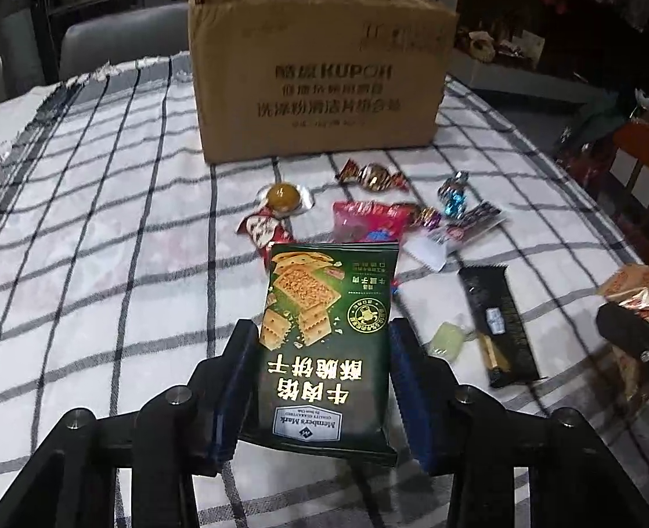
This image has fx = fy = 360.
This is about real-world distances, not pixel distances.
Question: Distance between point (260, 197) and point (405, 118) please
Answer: about 6.4 inches

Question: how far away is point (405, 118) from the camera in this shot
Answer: about 12.7 inches

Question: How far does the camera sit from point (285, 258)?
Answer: about 5.4 inches

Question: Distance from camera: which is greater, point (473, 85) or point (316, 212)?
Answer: point (473, 85)

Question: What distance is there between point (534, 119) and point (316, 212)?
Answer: about 106.3 inches

